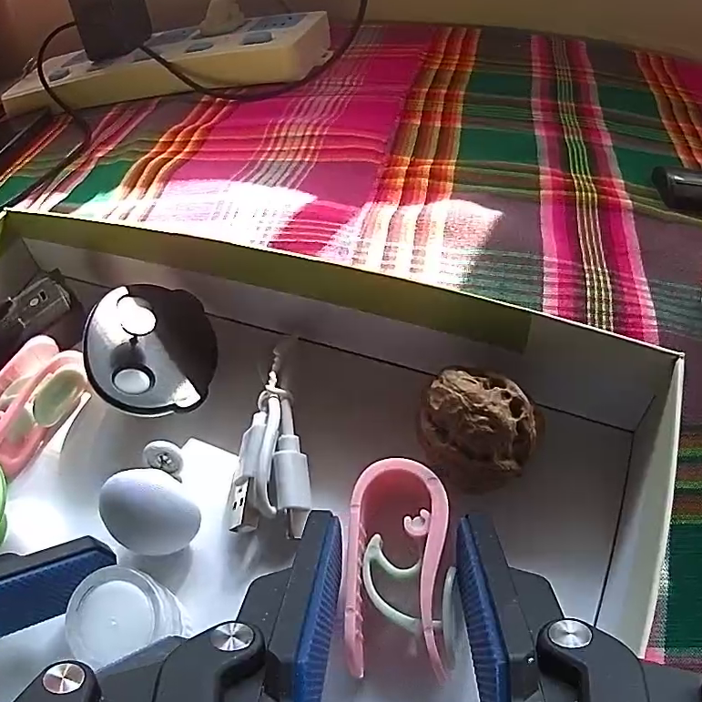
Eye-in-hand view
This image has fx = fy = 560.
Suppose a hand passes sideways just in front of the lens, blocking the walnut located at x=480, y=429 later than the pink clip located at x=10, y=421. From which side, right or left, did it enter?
left

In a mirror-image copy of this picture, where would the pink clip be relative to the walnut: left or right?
right

